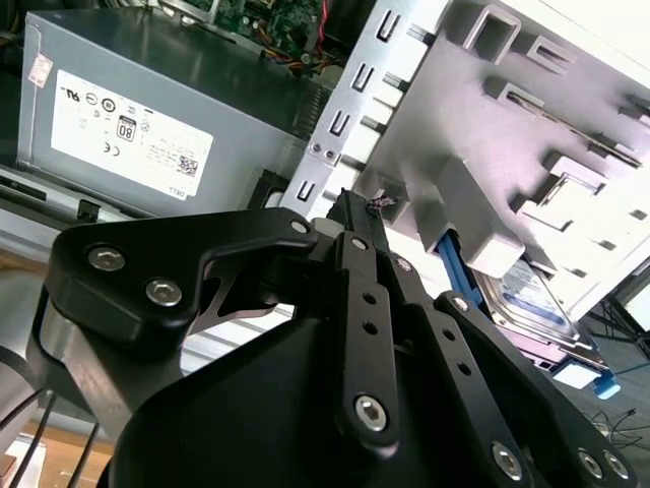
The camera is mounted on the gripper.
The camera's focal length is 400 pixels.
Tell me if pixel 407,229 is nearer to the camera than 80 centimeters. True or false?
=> True
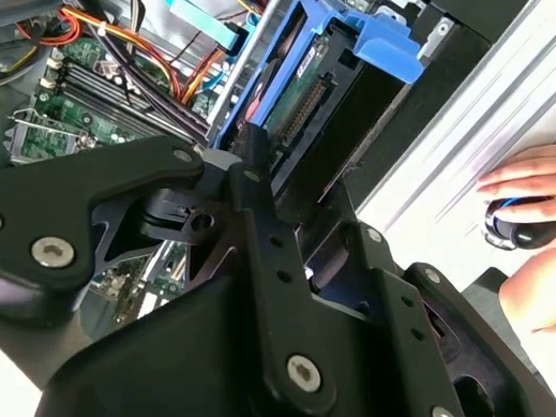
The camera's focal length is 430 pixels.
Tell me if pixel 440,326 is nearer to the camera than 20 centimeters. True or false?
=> True
